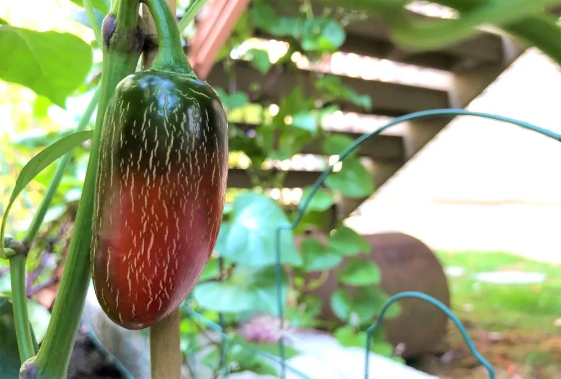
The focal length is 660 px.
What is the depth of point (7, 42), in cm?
59.9
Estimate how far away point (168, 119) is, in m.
0.391
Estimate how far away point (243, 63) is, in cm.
171.7
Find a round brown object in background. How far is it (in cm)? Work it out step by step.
Position in the image: (396, 280)
Edges: (364, 236), (441, 346)
Span in the image = √((441 − 364)² + (346 − 236)²) = 134 px
Actual span ≈ 41.3 cm
Distance from the camera = focal length × actual span ÷ span in the image = 660 × 41.3 ÷ 134 = 203.4 cm
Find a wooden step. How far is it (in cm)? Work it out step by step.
Position in the image: (375, 89)
Edges: (208, 75), (447, 104)
Span in the image = √((447 − 208)² + (104 − 75)²) = 241 px
Actual span ≈ 74.1 cm
Distance from the camera = focal length × actual span ÷ span in the image = 660 × 74.1 ÷ 241 = 202.9 cm
